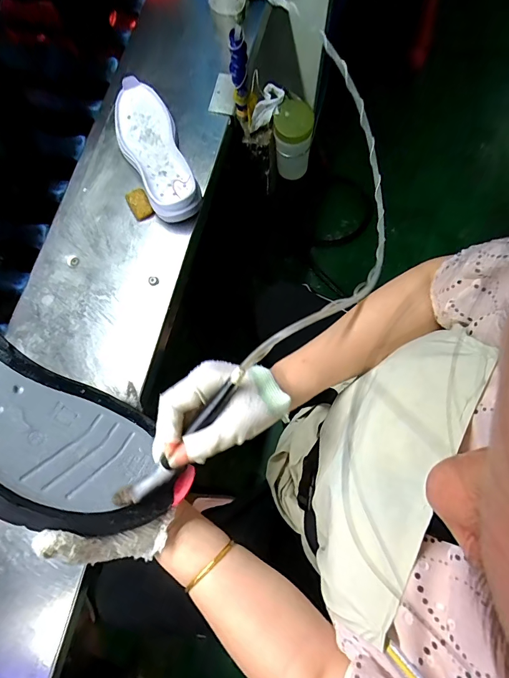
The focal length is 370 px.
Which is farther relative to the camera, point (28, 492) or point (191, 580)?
point (191, 580)

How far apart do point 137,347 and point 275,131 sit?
480mm

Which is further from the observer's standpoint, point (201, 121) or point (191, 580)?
point (201, 121)

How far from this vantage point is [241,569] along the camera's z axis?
34.8cm

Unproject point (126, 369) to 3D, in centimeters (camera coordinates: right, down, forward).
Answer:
(-19.1, 4.5, 54.8)

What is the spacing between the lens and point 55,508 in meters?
0.297

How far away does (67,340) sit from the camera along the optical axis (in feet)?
1.844

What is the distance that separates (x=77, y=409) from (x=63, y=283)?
0.307 meters

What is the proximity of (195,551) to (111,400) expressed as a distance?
0.551 feet

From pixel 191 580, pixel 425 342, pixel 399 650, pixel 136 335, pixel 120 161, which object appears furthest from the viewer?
pixel 120 161

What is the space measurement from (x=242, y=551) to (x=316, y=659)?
10.4cm

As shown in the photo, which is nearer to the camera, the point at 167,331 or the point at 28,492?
the point at 28,492

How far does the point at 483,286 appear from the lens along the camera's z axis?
28.2 centimetres

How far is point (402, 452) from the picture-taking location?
259 mm

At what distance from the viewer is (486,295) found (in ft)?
0.912

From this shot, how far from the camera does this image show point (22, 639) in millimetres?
473

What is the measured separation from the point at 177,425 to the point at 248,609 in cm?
17.7

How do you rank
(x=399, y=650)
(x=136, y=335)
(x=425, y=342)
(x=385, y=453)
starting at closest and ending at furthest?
(x=399, y=650) < (x=385, y=453) < (x=425, y=342) < (x=136, y=335)

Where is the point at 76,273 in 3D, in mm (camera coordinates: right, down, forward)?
(-285, -105, 587)

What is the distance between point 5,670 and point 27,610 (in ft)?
0.237

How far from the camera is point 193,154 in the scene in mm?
637

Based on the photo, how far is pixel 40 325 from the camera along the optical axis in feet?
1.866

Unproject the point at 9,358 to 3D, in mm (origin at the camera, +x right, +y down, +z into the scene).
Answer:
(-222, 18, 333)
